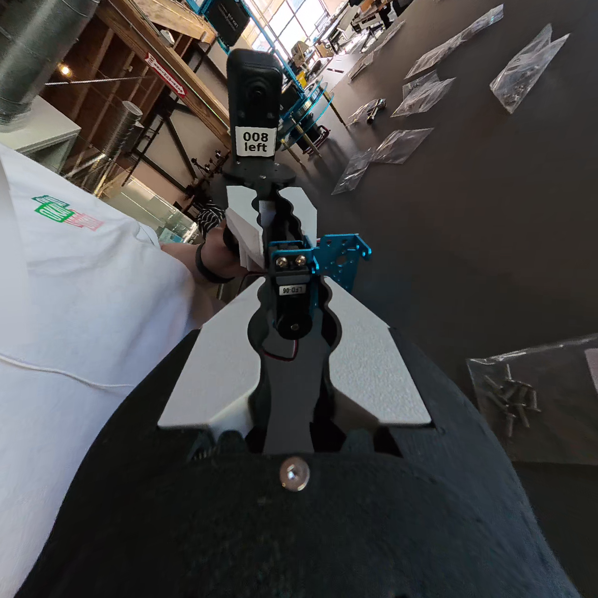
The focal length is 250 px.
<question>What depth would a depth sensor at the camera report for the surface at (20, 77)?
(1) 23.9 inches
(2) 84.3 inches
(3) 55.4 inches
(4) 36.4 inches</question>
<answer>(2) 84.3 inches</answer>
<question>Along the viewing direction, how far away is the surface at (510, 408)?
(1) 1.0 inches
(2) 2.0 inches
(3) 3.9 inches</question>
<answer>(3) 3.9 inches</answer>
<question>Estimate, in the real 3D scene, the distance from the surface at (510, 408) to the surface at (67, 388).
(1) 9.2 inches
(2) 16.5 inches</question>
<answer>(1) 9.2 inches</answer>
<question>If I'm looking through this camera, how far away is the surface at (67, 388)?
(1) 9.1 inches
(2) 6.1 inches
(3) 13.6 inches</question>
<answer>(2) 6.1 inches</answer>
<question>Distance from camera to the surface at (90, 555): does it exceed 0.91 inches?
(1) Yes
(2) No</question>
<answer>(1) Yes</answer>
